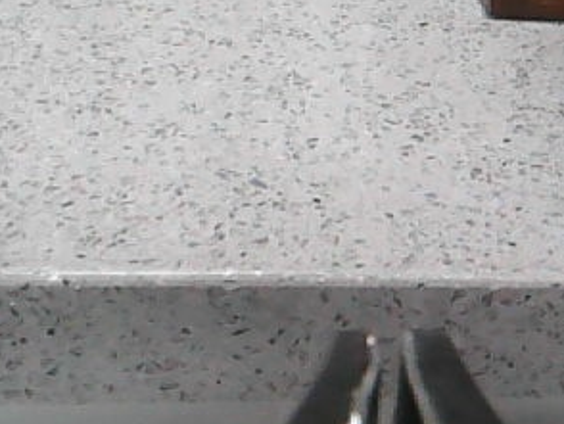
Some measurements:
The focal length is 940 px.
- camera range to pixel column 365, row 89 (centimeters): 24
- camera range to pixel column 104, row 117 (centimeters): 23
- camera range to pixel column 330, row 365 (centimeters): 10
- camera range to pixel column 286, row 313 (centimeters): 19
